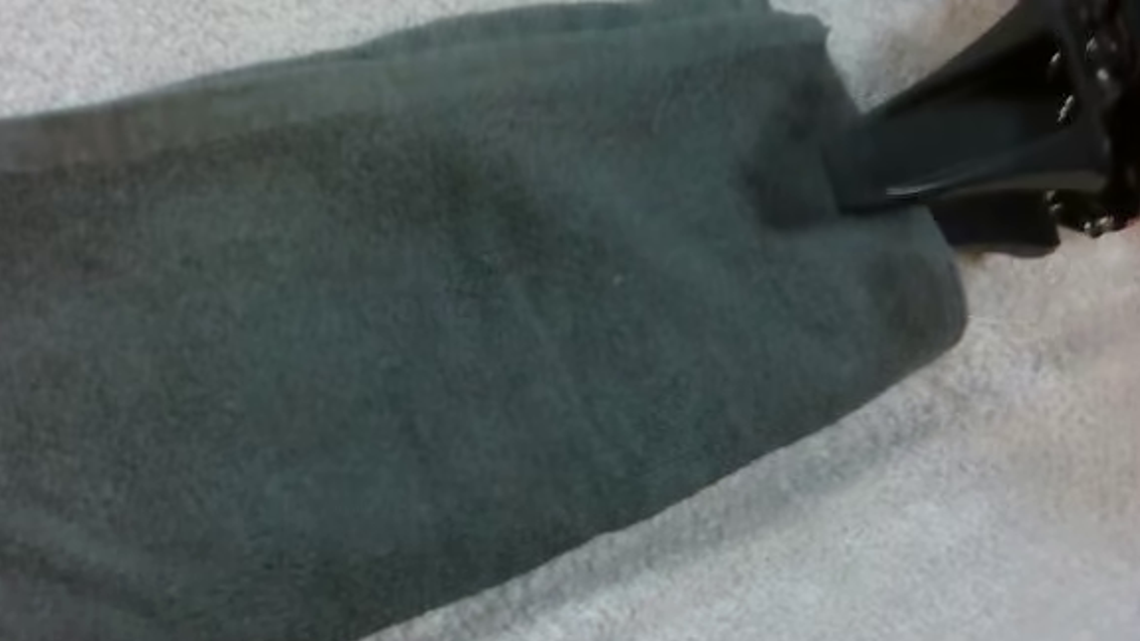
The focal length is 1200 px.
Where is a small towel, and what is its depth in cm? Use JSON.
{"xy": [387, 320], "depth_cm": 31.5}
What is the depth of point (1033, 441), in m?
0.426
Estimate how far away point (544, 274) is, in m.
0.336
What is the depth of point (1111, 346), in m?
0.454
